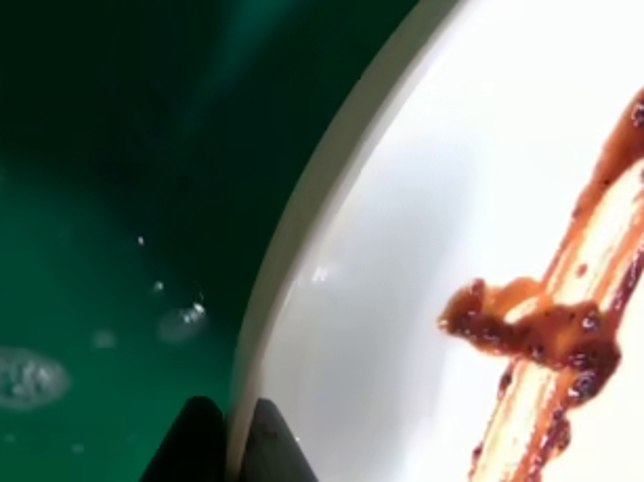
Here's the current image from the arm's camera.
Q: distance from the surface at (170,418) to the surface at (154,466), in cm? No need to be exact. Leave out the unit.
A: 7
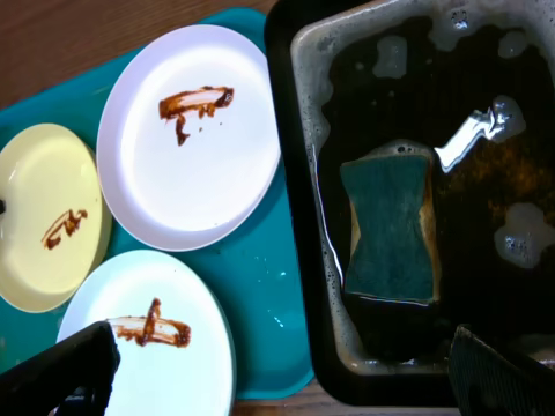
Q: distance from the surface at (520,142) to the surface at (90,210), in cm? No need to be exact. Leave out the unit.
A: 36
